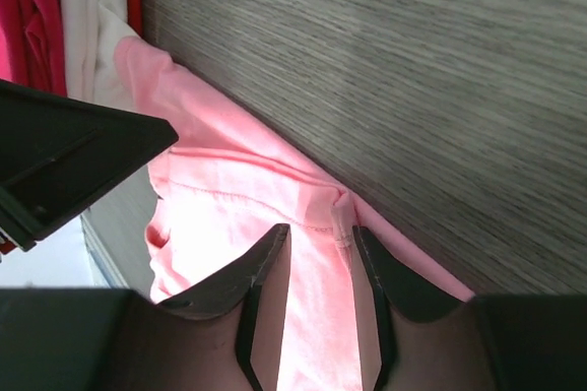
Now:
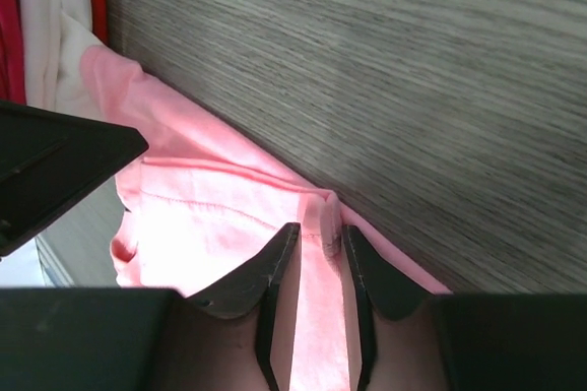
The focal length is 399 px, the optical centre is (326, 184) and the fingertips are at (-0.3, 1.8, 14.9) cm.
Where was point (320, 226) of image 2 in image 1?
[336, 221]
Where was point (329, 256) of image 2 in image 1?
[346, 251]
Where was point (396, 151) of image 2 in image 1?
[419, 142]
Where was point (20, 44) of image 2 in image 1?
[61, 34]
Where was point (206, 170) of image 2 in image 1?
[231, 160]
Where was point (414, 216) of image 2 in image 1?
[437, 211]
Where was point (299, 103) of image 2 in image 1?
[321, 91]
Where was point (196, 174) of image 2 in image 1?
[221, 164]
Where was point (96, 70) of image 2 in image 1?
[129, 61]
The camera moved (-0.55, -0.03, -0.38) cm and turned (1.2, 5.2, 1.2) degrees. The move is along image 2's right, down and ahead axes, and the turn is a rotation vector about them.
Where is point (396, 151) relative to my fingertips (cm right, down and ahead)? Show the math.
In image 1: (419, 142)
Lens distortion: small
Corrected for the turn = (419, 142) rotated by (-1.2, -5.2, -1.2) degrees = (381, 150)
Disparity in x = 381 - 396 = -15 px
Pixels from centre = 381 - 326 = 55 px
Depth = (focal length * move right - pixels from centre * move ahead) / disparity = (399 * (-0.55) - 55 * (-0.38)) / (-15) = (-219.45 - (-20.9)) / (-15) = -198.55 / (-15) = 13.2 cm
Right of the camera = (x - centre x) * depth / focal length = (396 - 326) * 13.2 / 399 = 2.3 cm
Down from the camera = (y - centre y) * depth / focal length = (151 - 184) * 13.2 / 399 = -1.1 cm
From the fingertips = (right, down, depth) - fingertips = (2.3, -1.1, 13.2) - (-0.3, 1.8, 14.9) = (2.6, -2.9, -1.7) cm
Is that point where the fingertips would close? no
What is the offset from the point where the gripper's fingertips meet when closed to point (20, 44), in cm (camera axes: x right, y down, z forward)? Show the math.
In image 1: (61, 34)
Lens distortion: small
Corrected for the turn = (61, 34) rotated by (-1.2, -5.2, -1.2) degrees = (4, 40)
Disparity in x = 4 - 20 = -16 px
Pixels from centre = 4 - 326 = -322 px
Depth = (focal length * move right - pixels from centre * move ahead) / disparity = (399 * (-0.55) - (-322) * (-0.38)) / (-16) = (-219.45 - 122.36) / (-16) = -341.81 / (-16) = 21.4 cm
Right of the camera ~ -16.6 cm
Down from the camera ~ -7.6 cm
From the fingertips = (right, down, depth) - fingertips = (-16.6, -7.6, 21.4) - (-0.3, 1.8, 14.9) = (-16.3, -9.4, 6.5) cm
Is that point where the fingertips would close? no
